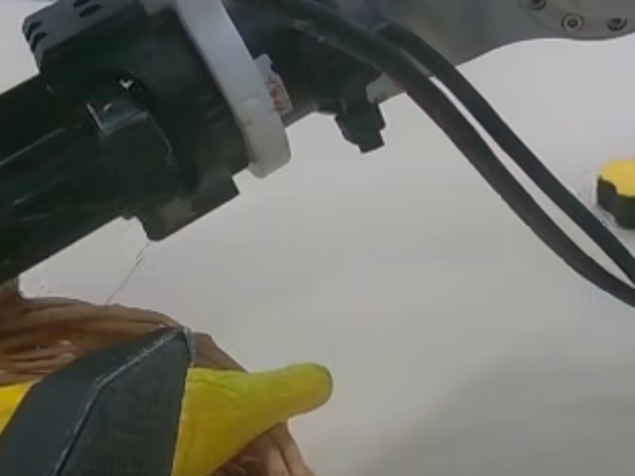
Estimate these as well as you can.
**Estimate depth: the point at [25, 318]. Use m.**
0.261 m

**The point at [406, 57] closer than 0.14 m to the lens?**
Nope

